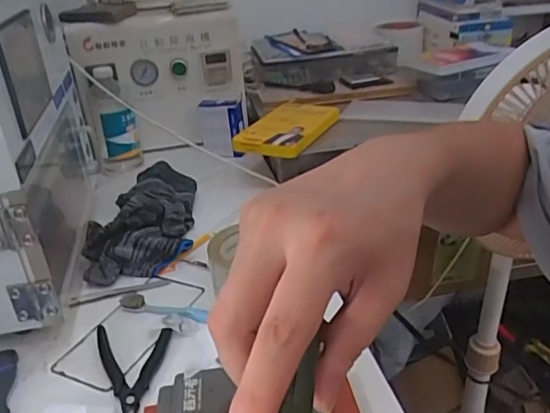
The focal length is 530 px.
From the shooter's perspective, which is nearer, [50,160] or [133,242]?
[133,242]

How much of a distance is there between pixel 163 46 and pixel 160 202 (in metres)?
0.325

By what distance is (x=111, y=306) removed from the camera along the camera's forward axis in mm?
556

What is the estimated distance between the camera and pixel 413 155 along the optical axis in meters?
0.270

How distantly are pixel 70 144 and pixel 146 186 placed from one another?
134 mm

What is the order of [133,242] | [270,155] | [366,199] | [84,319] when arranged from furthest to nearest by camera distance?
[270,155], [133,242], [84,319], [366,199]

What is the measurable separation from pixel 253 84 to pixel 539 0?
62.7cm

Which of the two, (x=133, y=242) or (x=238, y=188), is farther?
(x=238, y=188)

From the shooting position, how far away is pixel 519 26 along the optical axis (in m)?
1.096

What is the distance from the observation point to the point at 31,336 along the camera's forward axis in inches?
20.43

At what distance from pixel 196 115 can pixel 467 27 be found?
1.748 ft

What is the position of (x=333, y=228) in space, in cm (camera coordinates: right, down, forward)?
(2.4, 0.9, 21.4)

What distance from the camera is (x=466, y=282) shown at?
89.0 centimetres

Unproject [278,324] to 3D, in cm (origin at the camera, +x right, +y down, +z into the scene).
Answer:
(0.1, 4.4, 19.7)

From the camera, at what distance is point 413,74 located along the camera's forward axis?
970mm

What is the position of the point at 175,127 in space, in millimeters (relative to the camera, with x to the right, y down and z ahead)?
(-177, -141, 941)

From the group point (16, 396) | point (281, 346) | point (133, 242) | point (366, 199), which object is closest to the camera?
point (281, 346)

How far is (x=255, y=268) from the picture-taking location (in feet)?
0.715

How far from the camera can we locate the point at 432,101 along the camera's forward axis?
0.906 m

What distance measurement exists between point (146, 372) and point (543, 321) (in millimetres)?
1149

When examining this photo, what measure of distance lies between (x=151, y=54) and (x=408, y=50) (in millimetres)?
471

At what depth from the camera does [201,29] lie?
34.67 inches

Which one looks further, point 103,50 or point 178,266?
point 103,50
